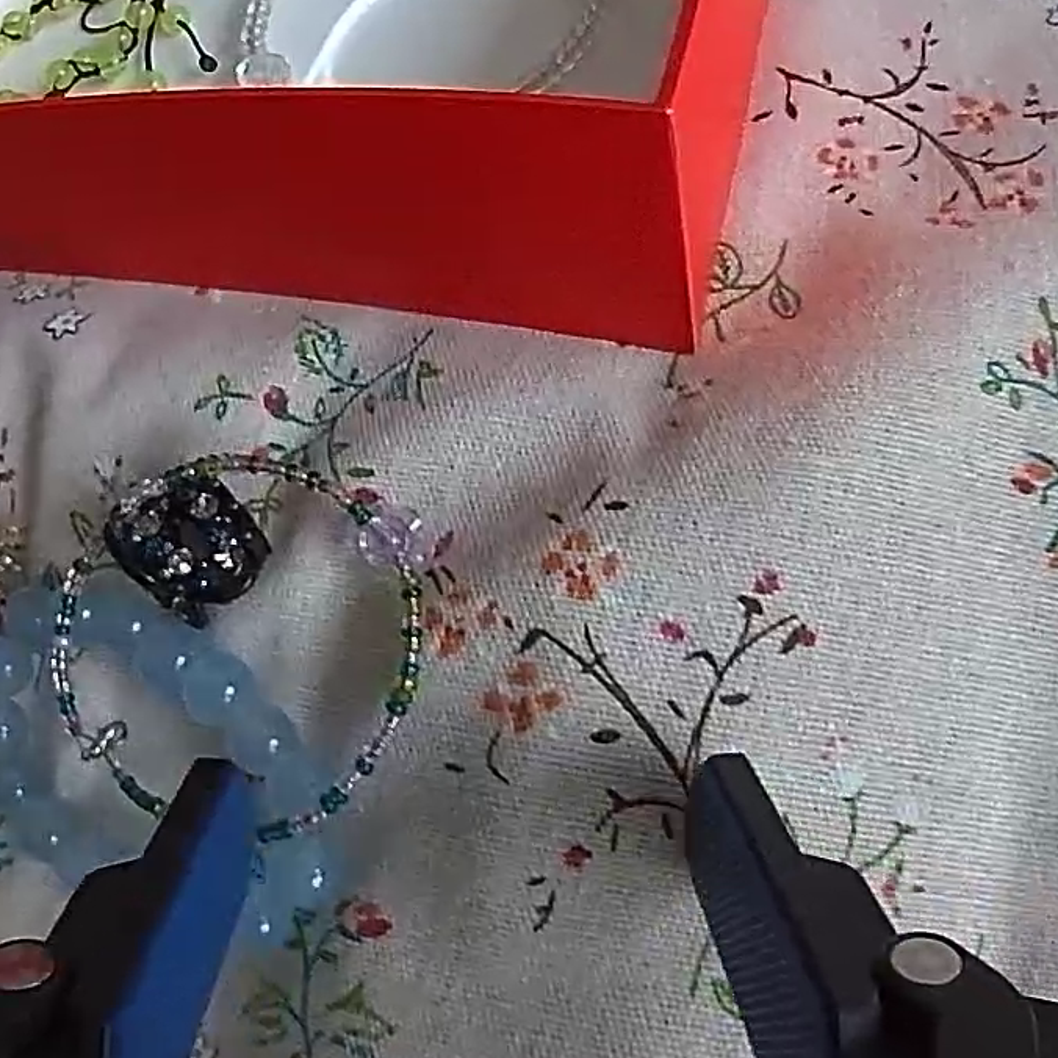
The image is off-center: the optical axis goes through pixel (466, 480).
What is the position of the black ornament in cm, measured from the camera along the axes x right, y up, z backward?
-4.5, -0.2, -14.4
